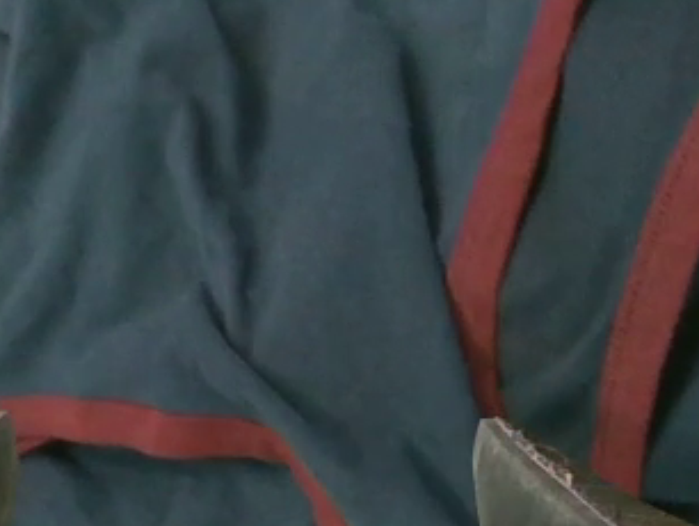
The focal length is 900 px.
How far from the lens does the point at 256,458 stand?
30.7 centimetres

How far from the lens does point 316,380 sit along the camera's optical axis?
0.29m

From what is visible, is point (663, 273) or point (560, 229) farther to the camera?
point (560, 229)

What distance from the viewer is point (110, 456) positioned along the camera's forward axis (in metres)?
0.35

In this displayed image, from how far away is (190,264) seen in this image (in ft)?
1.08

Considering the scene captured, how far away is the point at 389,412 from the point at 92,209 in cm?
14.7

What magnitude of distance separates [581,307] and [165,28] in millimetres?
196

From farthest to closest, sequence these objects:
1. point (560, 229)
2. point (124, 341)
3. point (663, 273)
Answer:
point (124, 341)
point (560, 229)
point (663, 273)

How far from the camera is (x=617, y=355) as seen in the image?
249 millimetres

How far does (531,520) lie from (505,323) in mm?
166

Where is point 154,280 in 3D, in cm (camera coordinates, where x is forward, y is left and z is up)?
(33.2, 7.3, -0.7)

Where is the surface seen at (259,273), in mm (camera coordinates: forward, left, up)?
(314, 32, -4)

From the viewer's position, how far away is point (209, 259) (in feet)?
1.06

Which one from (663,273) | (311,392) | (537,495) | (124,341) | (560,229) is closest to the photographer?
(537,495)

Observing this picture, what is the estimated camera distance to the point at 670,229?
23.9cm

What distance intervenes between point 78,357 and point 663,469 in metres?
0.21

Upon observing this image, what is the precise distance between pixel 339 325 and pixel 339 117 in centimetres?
7.7

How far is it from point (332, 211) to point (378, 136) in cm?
3.0

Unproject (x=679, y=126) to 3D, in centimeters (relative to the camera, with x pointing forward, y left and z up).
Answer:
(24.2, -8.5, 3.5)

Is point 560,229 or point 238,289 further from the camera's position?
point 238,289

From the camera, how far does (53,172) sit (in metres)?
0.36

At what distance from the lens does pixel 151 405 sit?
12.41 inches
